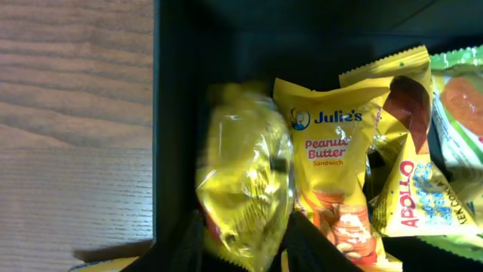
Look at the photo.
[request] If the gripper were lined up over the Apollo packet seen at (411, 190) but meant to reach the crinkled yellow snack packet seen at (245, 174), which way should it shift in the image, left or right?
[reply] left
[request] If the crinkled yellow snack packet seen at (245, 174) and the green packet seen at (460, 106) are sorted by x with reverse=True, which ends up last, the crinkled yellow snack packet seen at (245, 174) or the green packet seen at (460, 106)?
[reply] the crinkled yellow snack packet
